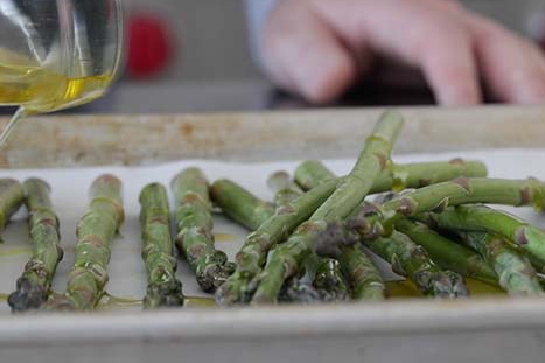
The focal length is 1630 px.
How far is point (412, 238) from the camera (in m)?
0.582
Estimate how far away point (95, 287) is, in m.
0.555
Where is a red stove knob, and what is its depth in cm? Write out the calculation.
Location: (147, 47)
Endpoints: (146, 78), (148, 14)
Span in pixels = √((148 - 146)² + (78 - 14)²) = 64 px
True span ≈ 4.7 cm
Distance from the camera = focal length · true span / span in pixels = 1630 · 4.7 / 64 = 119.7 cm
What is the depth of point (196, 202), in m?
0.619
